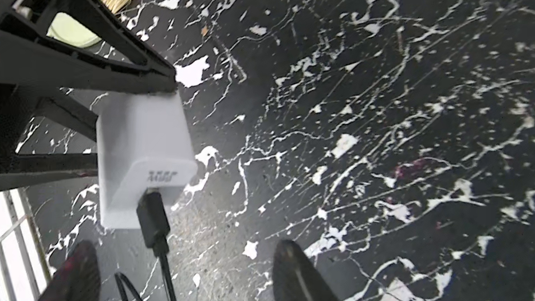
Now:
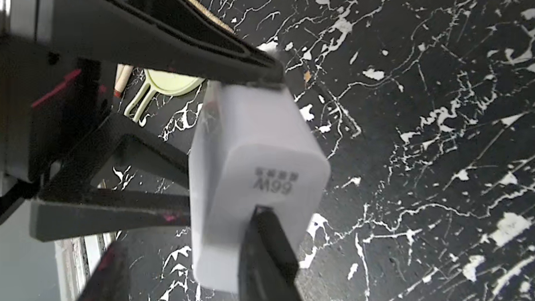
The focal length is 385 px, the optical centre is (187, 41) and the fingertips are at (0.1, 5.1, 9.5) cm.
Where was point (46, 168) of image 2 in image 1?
out of view
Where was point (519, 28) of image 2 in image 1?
out of view
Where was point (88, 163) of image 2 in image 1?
[11, 130]
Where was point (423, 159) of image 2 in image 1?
[290, 98]
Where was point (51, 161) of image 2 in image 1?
out of view
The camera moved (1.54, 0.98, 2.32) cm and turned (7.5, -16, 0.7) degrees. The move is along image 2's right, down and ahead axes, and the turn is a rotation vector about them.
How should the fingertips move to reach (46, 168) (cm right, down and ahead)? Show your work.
Same point in image 1: out of view, so can't triangulate
Depth by eye ≈ 14.1 cm
Right of the camera ≈ -5.2 cm
Down from the camera ≈ 4.3 cm
From the fingertips = (right, down, depth) - fingertips = (-5.2, 4.3, 14.1) - (0.1, 5.1, 9.5) = (-5.3, -0.8, 4.6) cm
Between the fingers? no
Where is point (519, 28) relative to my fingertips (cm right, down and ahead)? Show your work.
Same point in image 1: out of view, so can't triangulate
Depth by eye ≈ 24.3 cm
Right of the camera = (x - centre x) * depth / focal length = (519 - 187) * 24.3 / 385 = 21.0 cm
Down from the camera = (y - centre y) * depth / focal length = (28 - 41) * 24.3 / 385 = -0.8 cm
From the fingertips = (right, down, depth) - fingertips = (21.0, -0.8, 24.3) - (0.1, 5.1, 9.5) = (20.9, -5.9, 14.8) cm
Between the fingers? no
